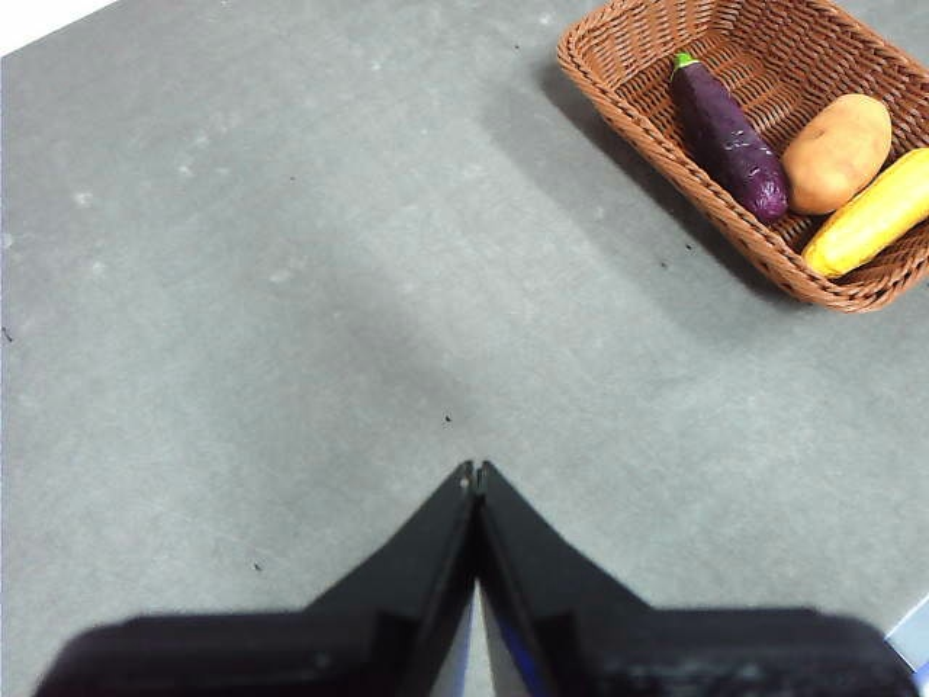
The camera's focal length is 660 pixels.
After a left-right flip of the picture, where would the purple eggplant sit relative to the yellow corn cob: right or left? right
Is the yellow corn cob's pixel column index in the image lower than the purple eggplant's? no
